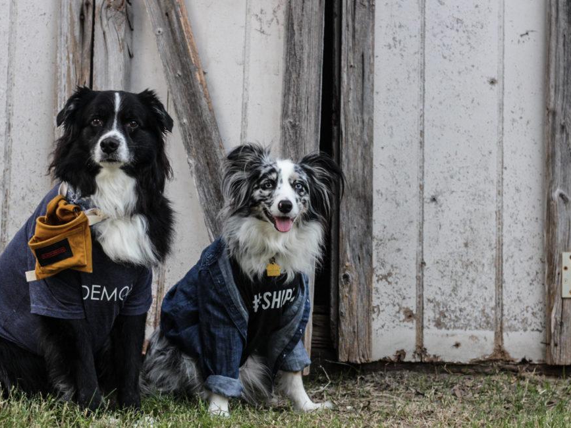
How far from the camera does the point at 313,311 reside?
443 centimetres

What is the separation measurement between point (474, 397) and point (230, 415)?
1395 millimetres

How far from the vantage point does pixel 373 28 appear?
4152 millimetres

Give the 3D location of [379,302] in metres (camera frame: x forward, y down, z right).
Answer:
(4.26, 0.53, 0.56)

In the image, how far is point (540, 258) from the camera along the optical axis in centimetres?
421

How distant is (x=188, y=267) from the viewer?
13.8ft

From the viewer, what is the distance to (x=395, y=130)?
4.24m

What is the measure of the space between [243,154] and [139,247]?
0.76m

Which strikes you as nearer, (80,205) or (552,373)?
(80,205)

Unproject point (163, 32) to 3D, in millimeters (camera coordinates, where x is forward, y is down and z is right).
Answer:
(4040, -1020, -685)

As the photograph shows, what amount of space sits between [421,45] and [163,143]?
1769 millimetres

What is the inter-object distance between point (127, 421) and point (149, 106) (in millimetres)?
1399

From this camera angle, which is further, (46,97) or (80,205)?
(46,97)

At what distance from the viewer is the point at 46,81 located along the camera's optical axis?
13.7 ft

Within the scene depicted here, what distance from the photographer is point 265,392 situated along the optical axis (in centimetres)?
363

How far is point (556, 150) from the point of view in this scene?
4131 mm

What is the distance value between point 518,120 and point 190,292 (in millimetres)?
2170

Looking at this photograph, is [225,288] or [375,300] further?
[375,300]

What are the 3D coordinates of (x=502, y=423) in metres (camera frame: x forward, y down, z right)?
(3.14, 0.92, 0.95)

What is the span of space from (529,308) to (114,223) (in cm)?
249

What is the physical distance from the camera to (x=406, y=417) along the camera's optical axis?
3.42 meters
